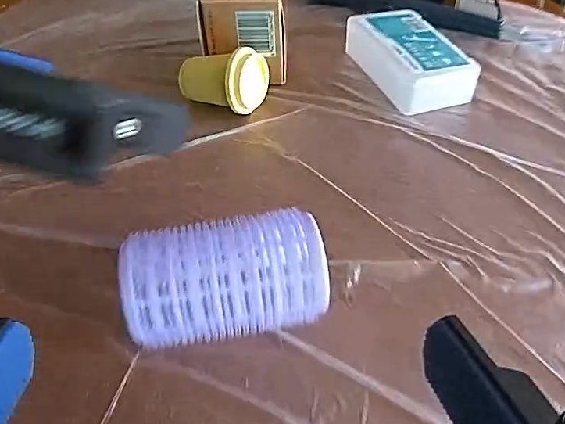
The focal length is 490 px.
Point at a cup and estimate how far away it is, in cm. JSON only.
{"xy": [228, 79], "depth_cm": 24.3}
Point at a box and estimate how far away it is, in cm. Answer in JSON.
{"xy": [245, 19], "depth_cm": 25.4}
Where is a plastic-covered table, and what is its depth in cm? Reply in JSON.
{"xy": [490, 253], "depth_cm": 19.1}
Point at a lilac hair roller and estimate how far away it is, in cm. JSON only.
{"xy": [224, 281], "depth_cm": 15.8}
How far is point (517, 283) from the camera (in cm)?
17.9
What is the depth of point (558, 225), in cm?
19.7
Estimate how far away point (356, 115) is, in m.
0.260
